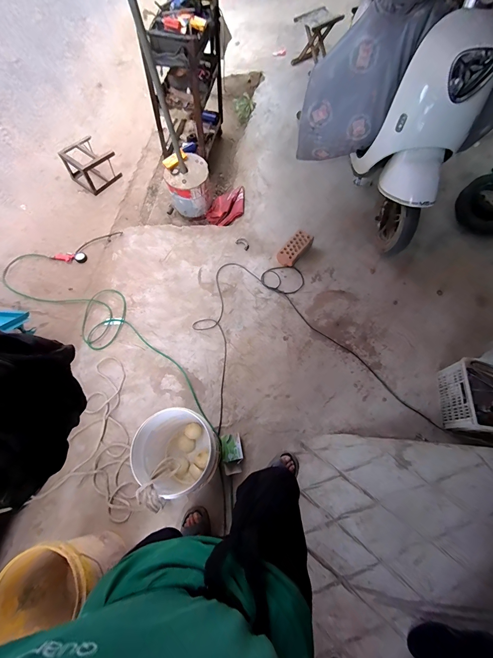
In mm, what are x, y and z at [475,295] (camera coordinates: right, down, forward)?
(1274, -188, 1606)

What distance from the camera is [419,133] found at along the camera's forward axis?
1.376m

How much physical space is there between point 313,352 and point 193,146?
77.11 inches

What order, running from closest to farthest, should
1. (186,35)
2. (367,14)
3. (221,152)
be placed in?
(367,14)
(186,35)
(221,152)

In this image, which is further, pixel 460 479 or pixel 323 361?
pixel 323 361

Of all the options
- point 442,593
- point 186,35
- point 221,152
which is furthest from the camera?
point 221,152

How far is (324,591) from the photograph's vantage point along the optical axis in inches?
44.54

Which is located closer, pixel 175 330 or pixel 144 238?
pixel 175 330

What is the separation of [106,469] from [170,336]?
28.43 inches

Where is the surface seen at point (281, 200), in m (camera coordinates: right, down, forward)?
(0.230, -0.844, 1.901)

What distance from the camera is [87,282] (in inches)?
75.92

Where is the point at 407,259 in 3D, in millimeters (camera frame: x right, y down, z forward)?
(955, -411, 1709)

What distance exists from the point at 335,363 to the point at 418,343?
17.47 inches

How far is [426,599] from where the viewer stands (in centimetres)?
107.2

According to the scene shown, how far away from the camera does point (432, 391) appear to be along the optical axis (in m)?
1.392

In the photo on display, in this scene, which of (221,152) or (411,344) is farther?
(221,152)

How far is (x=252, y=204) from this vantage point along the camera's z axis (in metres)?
1.963

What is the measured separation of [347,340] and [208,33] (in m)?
1.981

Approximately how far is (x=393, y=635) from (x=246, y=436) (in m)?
0.866

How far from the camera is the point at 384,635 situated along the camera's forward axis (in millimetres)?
1056

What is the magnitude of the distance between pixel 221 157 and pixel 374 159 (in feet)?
4.733

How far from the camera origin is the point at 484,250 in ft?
5.757

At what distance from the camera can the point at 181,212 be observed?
7.068 feet
